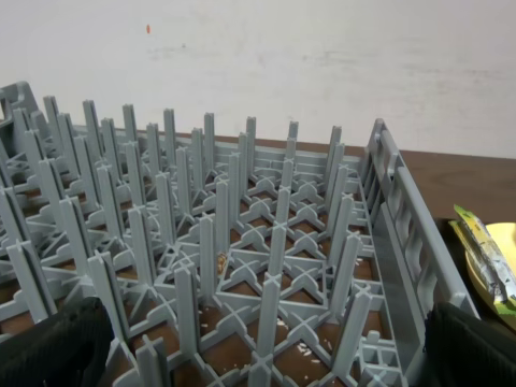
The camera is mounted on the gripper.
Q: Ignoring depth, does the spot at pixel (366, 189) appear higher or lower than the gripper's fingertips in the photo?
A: In the photo, the spot at pixel (366, 189) appears higher than the gripper's fingertips.
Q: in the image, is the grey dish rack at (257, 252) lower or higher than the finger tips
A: The grey dish rack at (257, 252) is higher in the image.
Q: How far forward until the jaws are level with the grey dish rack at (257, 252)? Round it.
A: Ignoring sideways offset, the grey dish rack at (257, 252) is ahead of the fingertips along the gripper's axis by 21 cm.
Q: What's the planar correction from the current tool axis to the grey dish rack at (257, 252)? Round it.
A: Aligning the claw with the grey dish rack at (257, 252) in the gripper's frame takes 1 cm left and 13 cm down.
